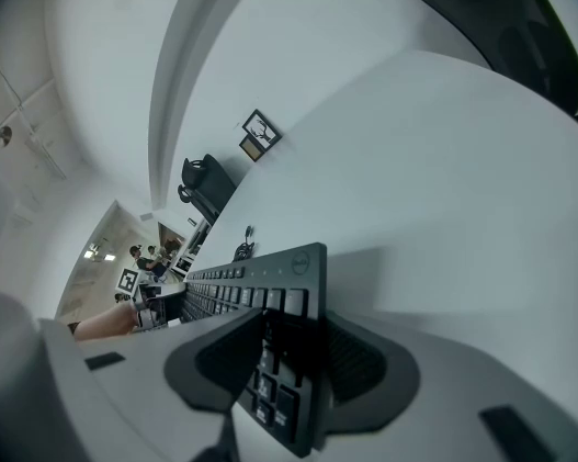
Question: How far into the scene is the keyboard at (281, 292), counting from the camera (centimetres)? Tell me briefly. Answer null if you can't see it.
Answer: Close to 10.7 cm.

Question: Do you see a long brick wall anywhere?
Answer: No.

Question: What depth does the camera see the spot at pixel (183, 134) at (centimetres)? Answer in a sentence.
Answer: The depth is 105.6 cm.

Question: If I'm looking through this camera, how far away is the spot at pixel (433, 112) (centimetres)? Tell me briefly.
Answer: Roughly 12.1 cm from the viewpoint.

